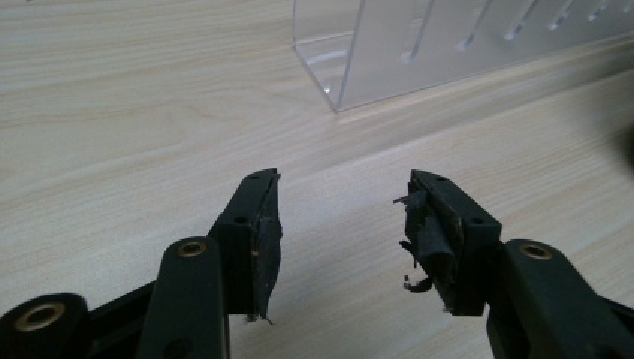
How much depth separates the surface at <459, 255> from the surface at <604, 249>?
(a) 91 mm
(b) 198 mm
a

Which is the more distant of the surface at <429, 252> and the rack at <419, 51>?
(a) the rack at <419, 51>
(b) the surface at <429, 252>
a

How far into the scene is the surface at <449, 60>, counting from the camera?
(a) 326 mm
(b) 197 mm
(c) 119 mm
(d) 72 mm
b

